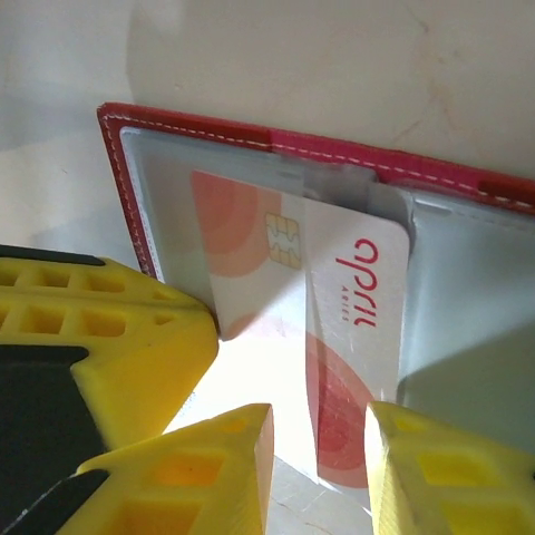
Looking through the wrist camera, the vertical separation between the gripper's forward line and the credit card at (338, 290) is 3 centimeters up.
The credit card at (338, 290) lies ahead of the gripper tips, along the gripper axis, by 1 centimeter.
